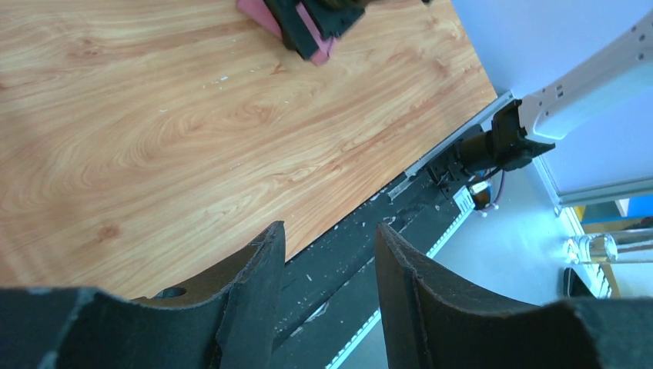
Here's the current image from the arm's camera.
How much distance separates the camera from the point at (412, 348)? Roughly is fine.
8 cm
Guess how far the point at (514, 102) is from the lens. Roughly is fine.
48 cm
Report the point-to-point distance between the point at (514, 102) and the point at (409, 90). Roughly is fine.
16 cm
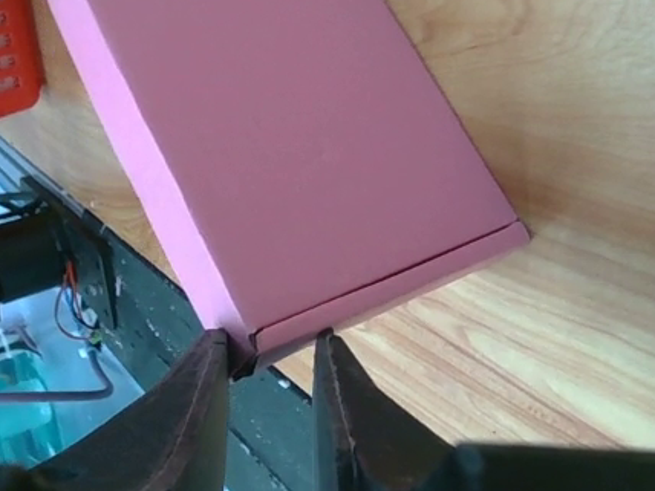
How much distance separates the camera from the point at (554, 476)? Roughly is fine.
3 cm
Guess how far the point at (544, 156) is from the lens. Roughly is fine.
16 cm
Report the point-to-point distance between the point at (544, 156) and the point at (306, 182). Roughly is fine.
6 cm
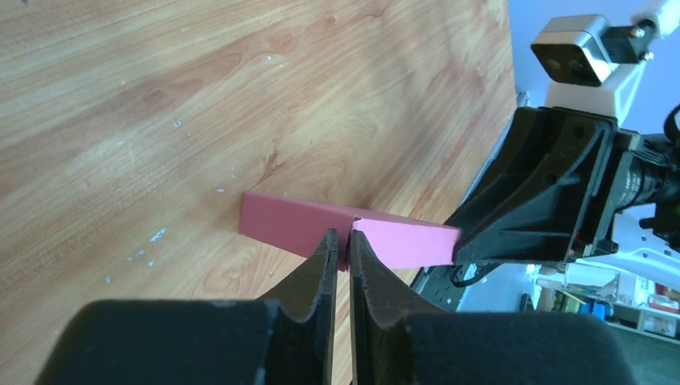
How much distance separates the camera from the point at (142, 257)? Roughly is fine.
16 cm
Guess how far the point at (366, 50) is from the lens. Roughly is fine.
27 cm
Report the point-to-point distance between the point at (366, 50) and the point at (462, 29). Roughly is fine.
20 cm
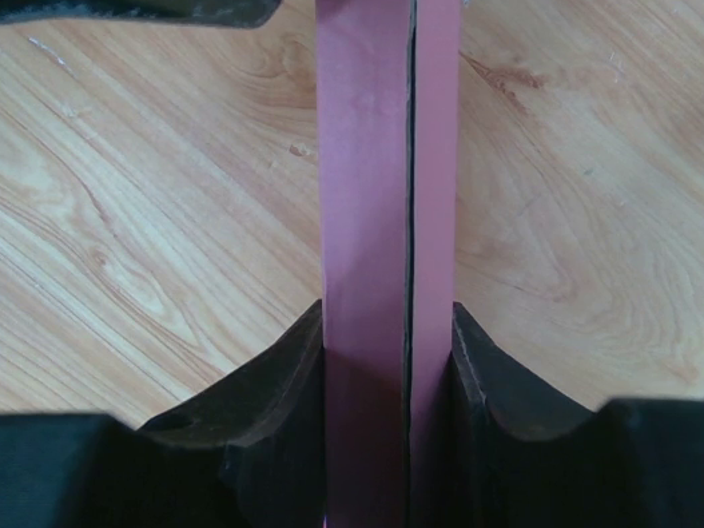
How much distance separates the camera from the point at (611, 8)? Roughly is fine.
16 cm
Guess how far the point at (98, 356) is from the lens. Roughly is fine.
20 cm
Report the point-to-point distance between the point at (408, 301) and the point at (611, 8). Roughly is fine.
12 cm
